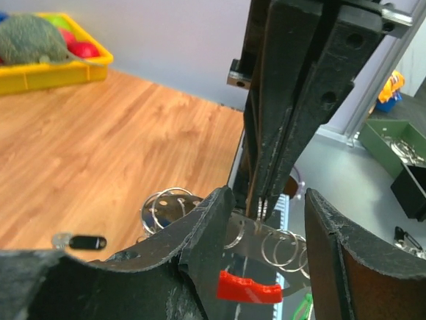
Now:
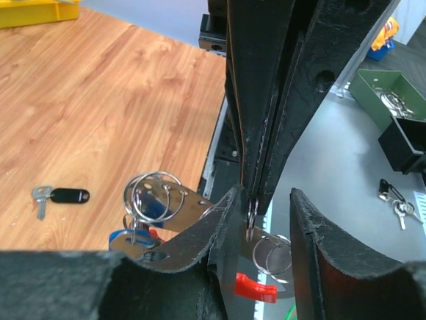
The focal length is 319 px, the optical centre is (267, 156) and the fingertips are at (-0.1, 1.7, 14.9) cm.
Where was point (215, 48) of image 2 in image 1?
[239, 84]
